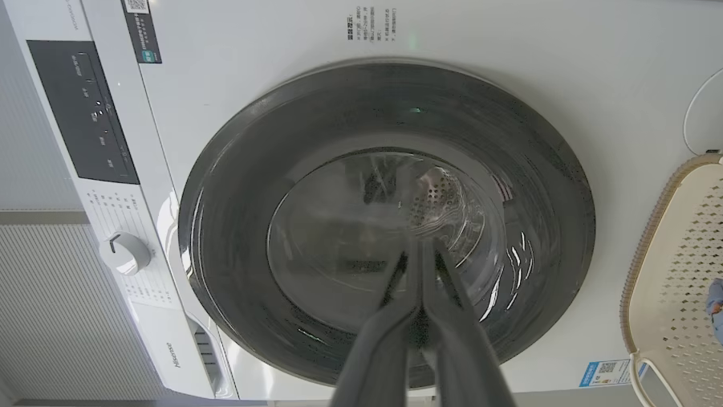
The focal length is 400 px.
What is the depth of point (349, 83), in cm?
34.1
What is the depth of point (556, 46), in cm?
38.3
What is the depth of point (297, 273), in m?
0.522
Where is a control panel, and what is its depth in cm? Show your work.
Position in the image: (84, 111)
Edges: (60, 40), (106, 182)
Size in the image = sqrt((106 - 60)**2 + (182 - 40)**2) = 149 px
True size ~ 14.6 cm
Distance = focal length * true size / size in the image = 400 * 14.6 / 149 = 39.2 cm
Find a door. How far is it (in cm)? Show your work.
Position in the image: (233, 215)
Edges: (191, 243), (589, 189)
Size in the image = sqrt((589 - 191)**2 + (243 - 189)**2) = 402 px
True size ~ 42.7 cm
Distance = focal length * true size / size in the image = 400 * 42.7 / 402 = 42.5 cm
